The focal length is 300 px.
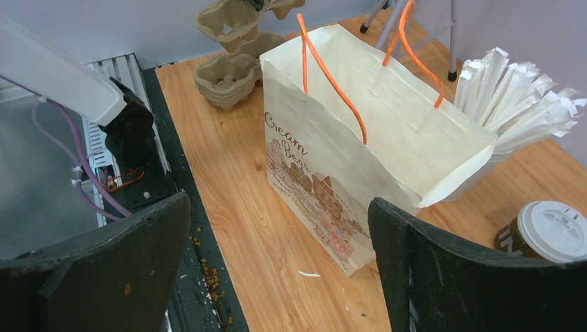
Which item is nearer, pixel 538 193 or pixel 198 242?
pixel 198 242

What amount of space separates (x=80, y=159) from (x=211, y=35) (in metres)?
0.335

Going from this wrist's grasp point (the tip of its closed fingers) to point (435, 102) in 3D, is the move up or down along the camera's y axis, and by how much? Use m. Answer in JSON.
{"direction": "up", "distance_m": 0.081}

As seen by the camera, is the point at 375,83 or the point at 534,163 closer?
the point at 375,83

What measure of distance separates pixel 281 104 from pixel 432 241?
263 mm

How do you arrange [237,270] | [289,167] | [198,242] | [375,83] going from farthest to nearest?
[198,242], [237,270], [289,167], [375,83]

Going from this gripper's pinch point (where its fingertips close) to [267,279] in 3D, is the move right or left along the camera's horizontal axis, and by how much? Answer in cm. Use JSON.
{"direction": "left", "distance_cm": 2.9}

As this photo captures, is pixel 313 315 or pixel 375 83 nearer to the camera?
pixel 375 83

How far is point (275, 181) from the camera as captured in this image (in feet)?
1.632

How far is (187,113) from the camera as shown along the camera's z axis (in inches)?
24.29

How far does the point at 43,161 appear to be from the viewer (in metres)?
0.537

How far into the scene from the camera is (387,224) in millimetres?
117

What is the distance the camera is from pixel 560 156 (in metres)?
0.600

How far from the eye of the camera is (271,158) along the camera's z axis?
0.448 metres

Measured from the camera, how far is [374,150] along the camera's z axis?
0.410m

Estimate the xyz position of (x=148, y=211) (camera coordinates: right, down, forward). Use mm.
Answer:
(-55, 19, 115)

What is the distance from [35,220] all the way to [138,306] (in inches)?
20.65

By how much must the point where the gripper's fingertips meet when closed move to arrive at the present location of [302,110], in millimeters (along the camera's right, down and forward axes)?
(18, -73, 154)

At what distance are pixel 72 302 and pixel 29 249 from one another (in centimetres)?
52.7

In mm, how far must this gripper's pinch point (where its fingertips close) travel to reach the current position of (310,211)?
305

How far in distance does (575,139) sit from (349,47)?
564 mm

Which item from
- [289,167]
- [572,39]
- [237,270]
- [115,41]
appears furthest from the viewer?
[115,41]

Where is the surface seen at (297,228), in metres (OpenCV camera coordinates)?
(0.011, 0.107, 0.493)

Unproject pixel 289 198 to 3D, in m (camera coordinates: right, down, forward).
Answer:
(-0.001, 0.057, 0.491)

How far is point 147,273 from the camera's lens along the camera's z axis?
105 mm

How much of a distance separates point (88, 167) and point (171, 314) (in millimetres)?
282

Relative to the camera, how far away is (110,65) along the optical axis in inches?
26.80
